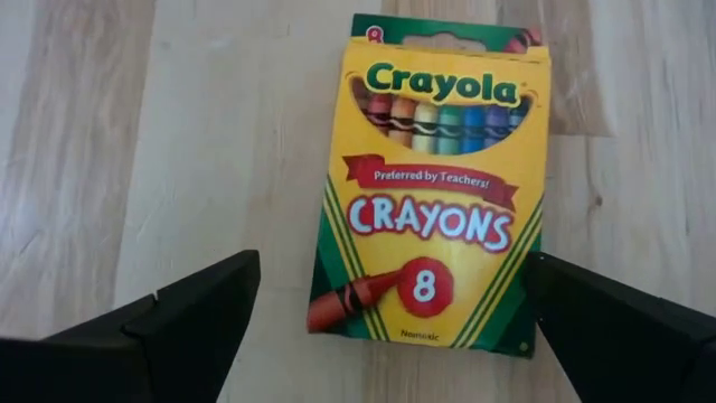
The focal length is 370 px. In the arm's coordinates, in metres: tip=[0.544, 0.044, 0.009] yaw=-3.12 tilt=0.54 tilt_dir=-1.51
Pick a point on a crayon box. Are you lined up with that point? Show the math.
Crayon box: at (431, 227)
Going straight down, the gripper lands at: (393, 265)
Offset right in the image ≈ 0.012 m
Offset up in the image ≈ 0.012 m
Image right, in the arm's axes = (cos(yaw), sin(yaw)) = (cos(-3.12), sin(-3.12)) = (-1.000, -0.022)
Image up, in the arm's axes = (-sin(yaw), cos(yaw)) = (0.022, -1.000)
Move = offset right × image right + offset up × image up = 0.012 × (-1.000, -0.022) + 0.012 × (0.022, -1.000) = (-0.012, -0.012) m
Target = tip + move = (0.544, 0.044) + (-0.012, -0.012) = (0.532, 0.032) m
Distance to move = √((-0.012)² + (-0.012)²) = 0.017 m
Lined up (within 0.02 m)? 0.017 < 0.02, so yes
